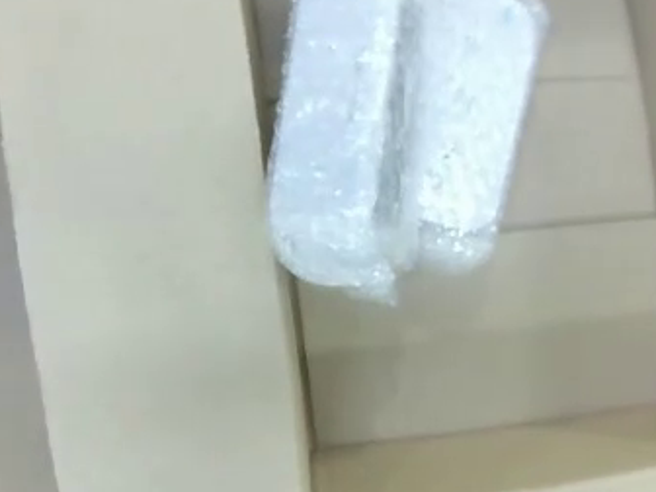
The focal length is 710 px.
Q: Check if the point at (325, 196) is closer to camera than the point at (563, 385).
A: Yep.
Q: Distance, the point at (133, 16) to the point at (555, 219)? Roughly is fine.
A: 281 mm.
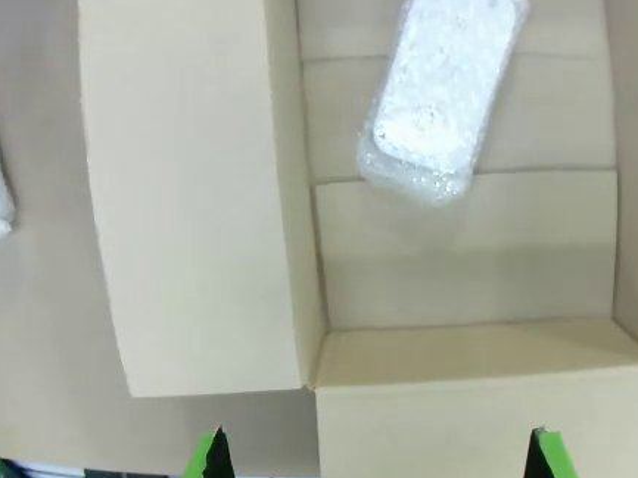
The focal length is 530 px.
Q: Check if the point at (207, 111) is closer to camera than the point at (466, 256).
A: Yep.
Q: Distance, the point at (466, 256) to the point at (376, 259)? Roughly is fine.
A: 72 mm.
